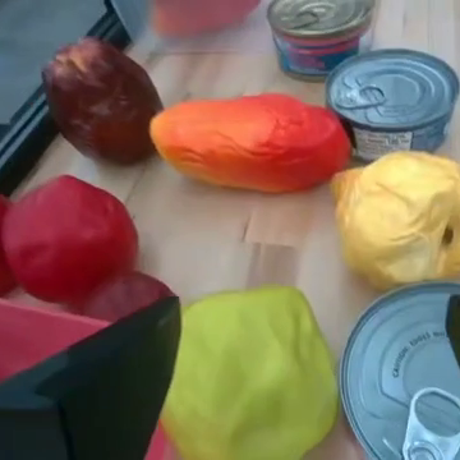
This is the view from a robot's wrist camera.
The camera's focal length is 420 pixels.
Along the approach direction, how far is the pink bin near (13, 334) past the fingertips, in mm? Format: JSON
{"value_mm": 66}
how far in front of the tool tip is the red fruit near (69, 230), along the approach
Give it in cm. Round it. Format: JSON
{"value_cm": 9}
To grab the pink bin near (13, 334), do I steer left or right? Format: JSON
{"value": "left"}
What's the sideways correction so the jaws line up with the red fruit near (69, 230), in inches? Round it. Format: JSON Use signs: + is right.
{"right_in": -5}
